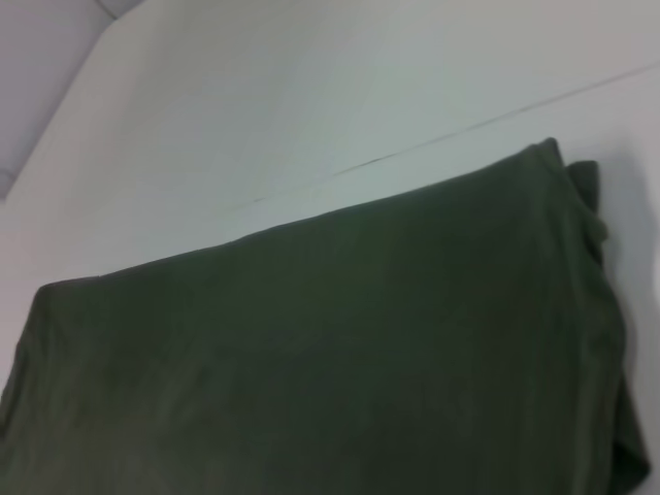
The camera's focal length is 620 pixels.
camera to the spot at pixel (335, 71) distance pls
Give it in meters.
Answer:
Around 0.560 m.
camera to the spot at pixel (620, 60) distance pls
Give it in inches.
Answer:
Around 14.4 in.
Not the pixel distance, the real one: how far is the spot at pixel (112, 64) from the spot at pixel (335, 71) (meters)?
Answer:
Around 0.597 m.
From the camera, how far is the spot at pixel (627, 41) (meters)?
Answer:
Around 0.372 m.
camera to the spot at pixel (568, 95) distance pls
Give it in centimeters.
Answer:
Around 37.5 cm.
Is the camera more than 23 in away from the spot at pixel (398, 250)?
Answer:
No.
